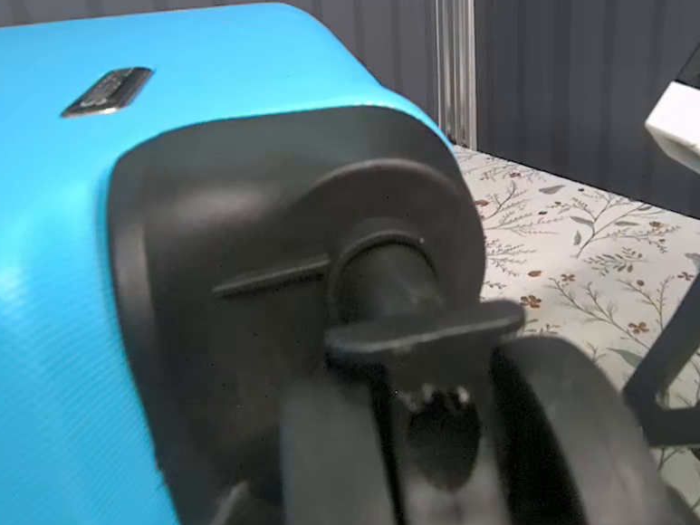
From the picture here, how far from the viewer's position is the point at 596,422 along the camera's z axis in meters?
0.073

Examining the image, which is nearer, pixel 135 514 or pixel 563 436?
pixel 563 436

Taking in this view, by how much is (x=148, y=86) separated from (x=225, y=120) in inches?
2.28

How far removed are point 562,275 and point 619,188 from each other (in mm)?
249

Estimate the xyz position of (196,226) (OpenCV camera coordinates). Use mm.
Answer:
(-25, -6, 110)

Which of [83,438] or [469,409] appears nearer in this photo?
[469,409]

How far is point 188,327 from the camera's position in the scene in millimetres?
111

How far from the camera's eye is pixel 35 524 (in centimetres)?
10.7

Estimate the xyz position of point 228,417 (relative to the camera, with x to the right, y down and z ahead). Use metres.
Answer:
(-0.020, 0.025, 0.117)

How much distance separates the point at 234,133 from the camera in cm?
12.2

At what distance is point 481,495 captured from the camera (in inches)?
3.22

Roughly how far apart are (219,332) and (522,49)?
0.692 metres

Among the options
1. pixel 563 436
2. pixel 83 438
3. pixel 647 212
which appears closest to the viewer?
pixel 563 436

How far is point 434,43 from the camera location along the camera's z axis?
0.786 meters

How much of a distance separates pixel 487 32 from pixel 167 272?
727 millimetres

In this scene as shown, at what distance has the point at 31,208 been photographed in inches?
4.18

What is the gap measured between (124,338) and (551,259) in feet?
1.454

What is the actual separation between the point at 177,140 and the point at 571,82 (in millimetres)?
644

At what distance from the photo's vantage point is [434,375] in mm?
83

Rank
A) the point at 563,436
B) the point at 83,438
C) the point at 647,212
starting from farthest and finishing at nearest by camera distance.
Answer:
the point at 647,212 > the point at 83,438 > the point at 563,436

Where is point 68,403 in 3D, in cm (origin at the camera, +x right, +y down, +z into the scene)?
(-4.2, 1.9, 10.4)

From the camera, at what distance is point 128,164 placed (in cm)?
11.6

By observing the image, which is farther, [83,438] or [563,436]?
[83,438]
